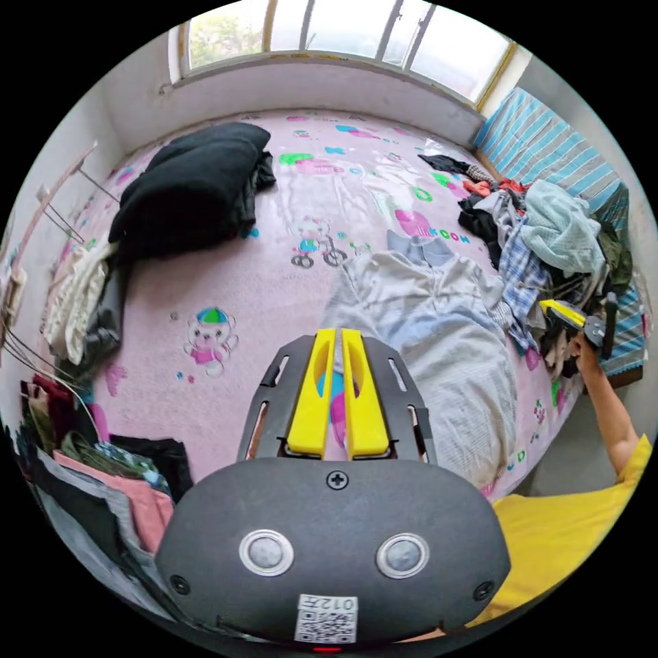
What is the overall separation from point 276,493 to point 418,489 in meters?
0.041

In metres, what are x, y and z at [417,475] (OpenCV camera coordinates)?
(0.026, 0.043, 0.046)

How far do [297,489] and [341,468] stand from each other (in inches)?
0.57

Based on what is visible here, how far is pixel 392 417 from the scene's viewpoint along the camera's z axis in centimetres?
7.1

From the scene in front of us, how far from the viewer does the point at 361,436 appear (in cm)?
6.5

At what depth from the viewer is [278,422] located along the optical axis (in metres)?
0.068

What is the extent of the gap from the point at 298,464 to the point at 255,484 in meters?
0.015

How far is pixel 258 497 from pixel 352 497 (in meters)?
0.026

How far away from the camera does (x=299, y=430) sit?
66mm

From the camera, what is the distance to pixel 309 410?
0.243 feet

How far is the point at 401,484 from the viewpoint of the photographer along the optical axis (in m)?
0.044

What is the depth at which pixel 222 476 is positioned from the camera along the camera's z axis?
0.043 m

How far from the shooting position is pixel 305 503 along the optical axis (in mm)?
41

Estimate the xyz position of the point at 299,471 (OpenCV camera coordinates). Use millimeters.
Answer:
(-10, 40, 48)

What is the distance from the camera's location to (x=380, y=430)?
0.066m

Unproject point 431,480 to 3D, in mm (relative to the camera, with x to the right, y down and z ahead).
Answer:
(30, 44, 44)
